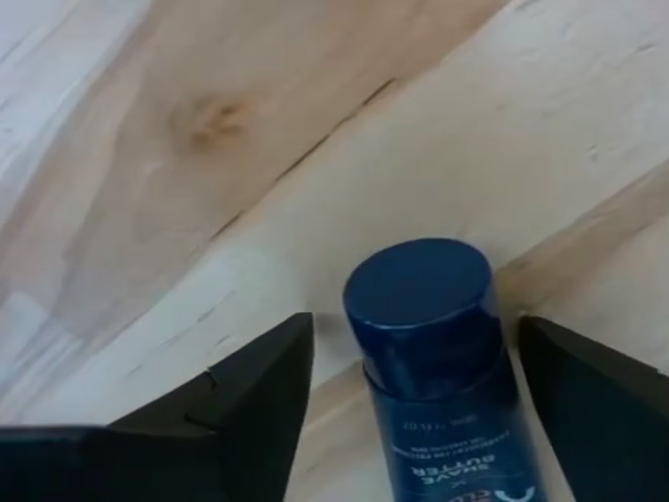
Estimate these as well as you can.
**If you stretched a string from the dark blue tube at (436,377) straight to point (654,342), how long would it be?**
The distance separating the dark blue tube at (436,377) and point (654,342) is roughly 2.7 inches.

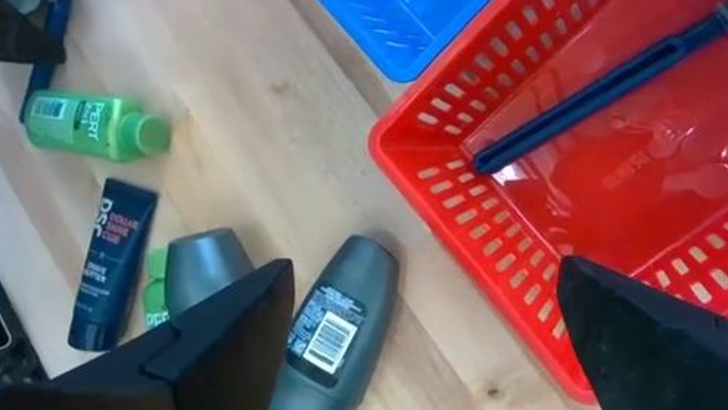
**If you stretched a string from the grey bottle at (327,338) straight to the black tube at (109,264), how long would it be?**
The distance separating the grey bottle at (327,338) and the black tube at (109,264) is roughly 6.4 inches.

